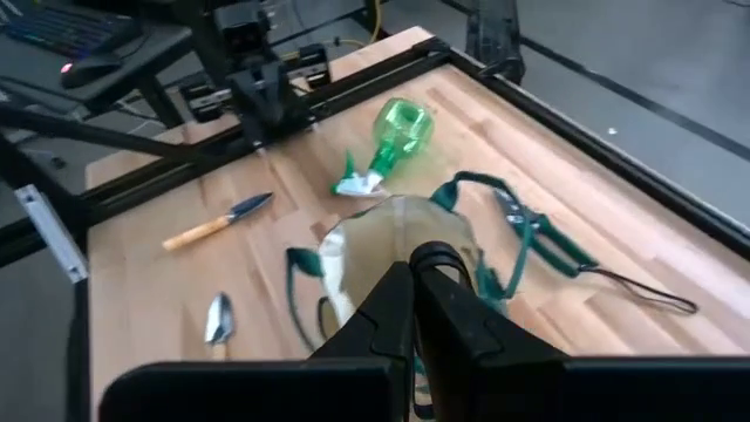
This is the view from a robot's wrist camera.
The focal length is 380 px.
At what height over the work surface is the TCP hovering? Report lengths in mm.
about 332 millimetres
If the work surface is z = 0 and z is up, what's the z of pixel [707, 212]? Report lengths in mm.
about 16 millimetres
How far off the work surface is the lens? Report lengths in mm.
about 429 millimetres
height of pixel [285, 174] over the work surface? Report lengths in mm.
about 0 millimetres
